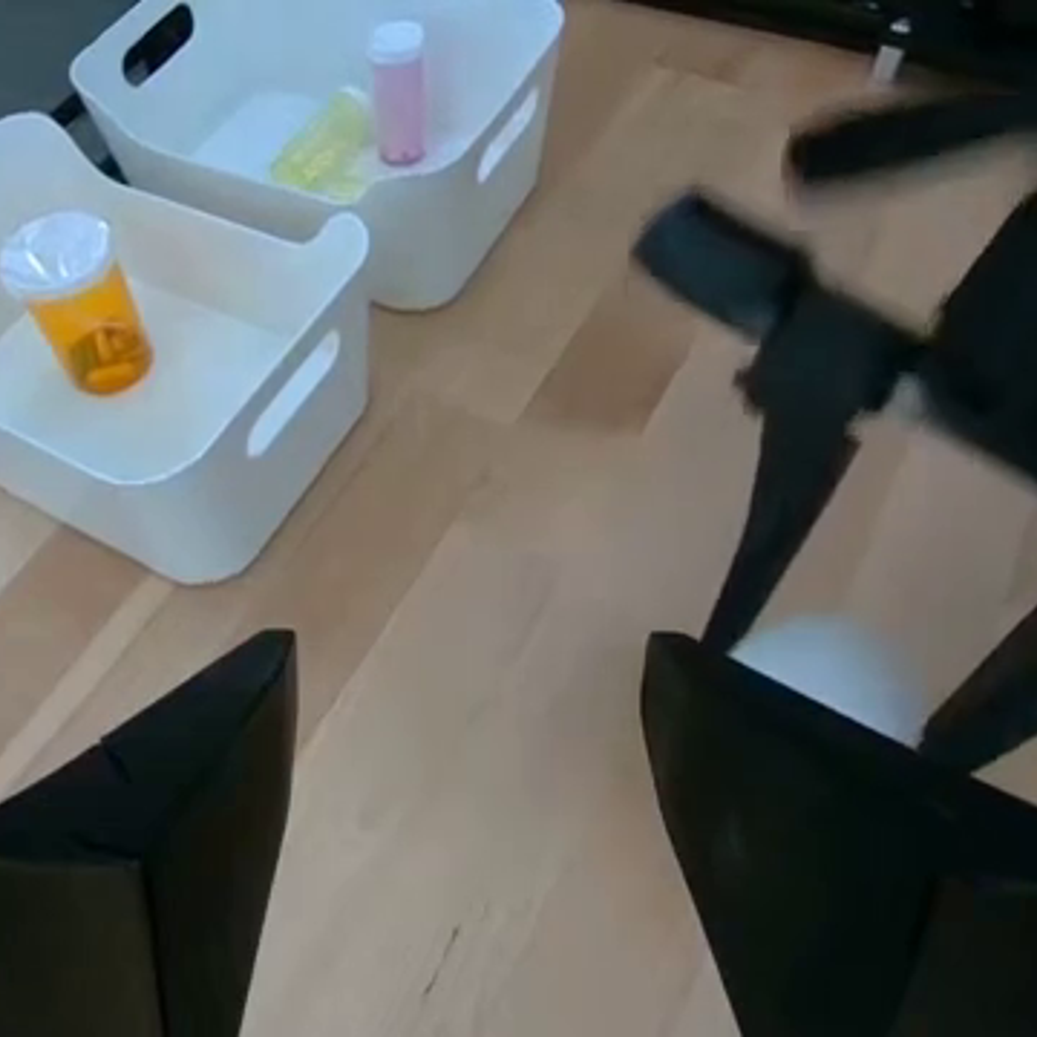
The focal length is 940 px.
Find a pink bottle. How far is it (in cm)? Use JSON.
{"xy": [404, 105], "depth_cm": 45.4}
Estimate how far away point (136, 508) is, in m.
0.31
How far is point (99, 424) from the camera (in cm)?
40.6
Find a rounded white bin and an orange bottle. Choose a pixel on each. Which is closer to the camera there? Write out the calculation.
Rounded white bin: pixel (275, 312), depth ~ 41.1 cm
Orange bottle: pixel (59, 263), depth ~ 35.8 cm
Depths: 35.8 < 41.1
Closer to the camera: orange bottle
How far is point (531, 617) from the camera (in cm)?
34.2
